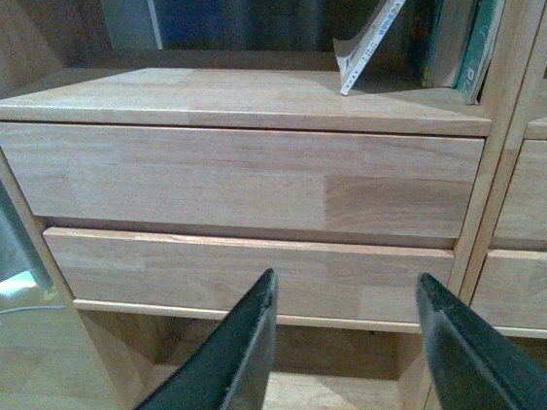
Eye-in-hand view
Operator: Identify whether the white paperback book at (x=353, y=52) is left or right of the gripper in the image.
Robot: right
Operator: Need depth of the white paperback book at (x=353, y=52) from the camera. In millimetres, please. Roughly is fine. Just the number.
Robot: 470
